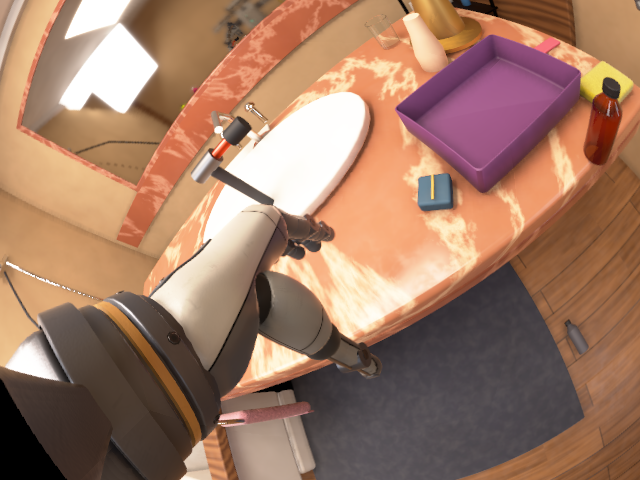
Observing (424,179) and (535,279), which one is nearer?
(424,179)

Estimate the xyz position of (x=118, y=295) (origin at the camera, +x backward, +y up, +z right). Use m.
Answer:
(-0.061, -0.018, -0.064)

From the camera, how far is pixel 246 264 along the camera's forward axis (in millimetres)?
95

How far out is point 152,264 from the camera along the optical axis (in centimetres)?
195.9

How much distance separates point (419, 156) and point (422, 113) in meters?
0.09

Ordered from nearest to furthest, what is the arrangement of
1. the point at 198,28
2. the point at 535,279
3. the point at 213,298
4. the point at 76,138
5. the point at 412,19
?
the point at 213,298, the point at 412,19, the point at 535,279, the point at 198,28, the point at 76,138

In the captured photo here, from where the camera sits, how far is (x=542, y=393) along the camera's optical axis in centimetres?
58.4

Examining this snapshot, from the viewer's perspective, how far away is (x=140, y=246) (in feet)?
6.10

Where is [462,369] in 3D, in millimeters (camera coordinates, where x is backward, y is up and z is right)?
(-852, -549, 604)

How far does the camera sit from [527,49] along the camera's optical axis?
9.25 inches

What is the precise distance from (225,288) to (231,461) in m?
1.18

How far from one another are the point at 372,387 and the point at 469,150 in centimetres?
113.6

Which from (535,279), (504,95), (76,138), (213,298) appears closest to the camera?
(213,298)

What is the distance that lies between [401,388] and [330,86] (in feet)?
4.05

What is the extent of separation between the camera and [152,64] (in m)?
0.91

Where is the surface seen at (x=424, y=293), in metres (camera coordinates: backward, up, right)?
(-0.308, -0.070, 0.138)

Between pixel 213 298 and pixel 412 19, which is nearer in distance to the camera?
pixel 213 298

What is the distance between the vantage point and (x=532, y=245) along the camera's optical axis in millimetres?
834

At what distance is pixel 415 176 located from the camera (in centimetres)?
37.5

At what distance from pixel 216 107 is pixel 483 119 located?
1397 millimetres

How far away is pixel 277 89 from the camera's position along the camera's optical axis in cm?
129.6

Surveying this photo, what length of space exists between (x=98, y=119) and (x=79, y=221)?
0.98 m

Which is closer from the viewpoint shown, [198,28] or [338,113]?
[338,113]
